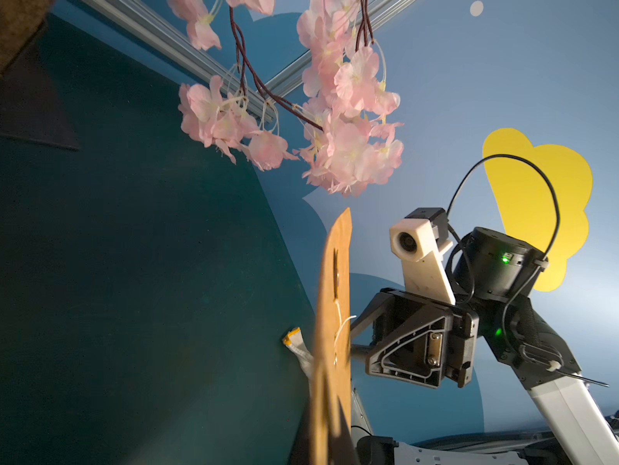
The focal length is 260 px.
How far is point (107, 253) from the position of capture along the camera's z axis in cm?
29.3

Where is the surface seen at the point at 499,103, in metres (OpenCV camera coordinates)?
(0.409, -0.256, 0.558)

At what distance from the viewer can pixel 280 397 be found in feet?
1.453

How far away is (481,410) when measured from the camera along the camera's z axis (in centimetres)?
62.3

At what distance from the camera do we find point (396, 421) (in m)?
0.697

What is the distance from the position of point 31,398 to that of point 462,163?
0.735m

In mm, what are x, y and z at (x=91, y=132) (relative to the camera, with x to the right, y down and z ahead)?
(-261, -111, 334)

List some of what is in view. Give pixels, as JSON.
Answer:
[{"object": "bag", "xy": [332, 322]}]

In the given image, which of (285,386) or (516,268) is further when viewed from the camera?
(285,386)

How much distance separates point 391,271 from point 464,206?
0.222m

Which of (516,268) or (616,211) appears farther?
(616,211)

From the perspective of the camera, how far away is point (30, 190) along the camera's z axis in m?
0.258

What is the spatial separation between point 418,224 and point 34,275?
0.335 m

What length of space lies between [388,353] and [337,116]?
0.204 metres

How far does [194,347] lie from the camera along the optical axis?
1.108 feet

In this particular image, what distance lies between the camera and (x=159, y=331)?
1.007ft

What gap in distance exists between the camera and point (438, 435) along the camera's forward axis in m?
0.664

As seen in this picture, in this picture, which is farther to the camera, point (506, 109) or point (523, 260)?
point (506, 109)
